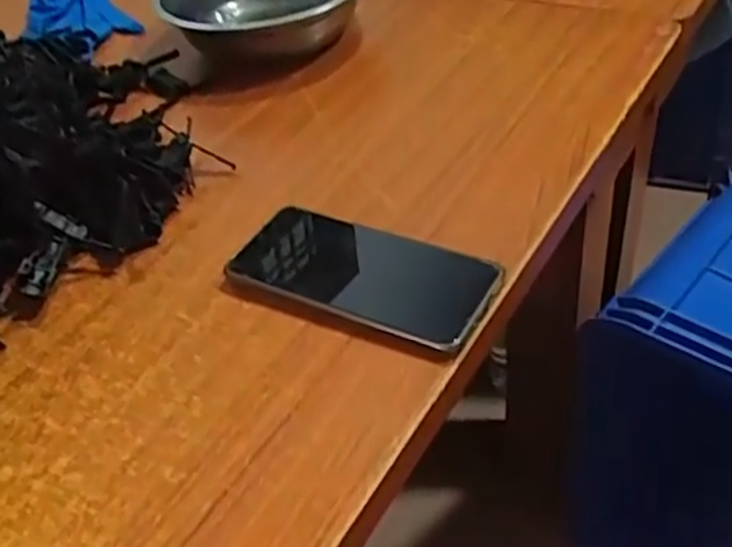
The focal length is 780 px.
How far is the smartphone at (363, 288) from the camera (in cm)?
49.7
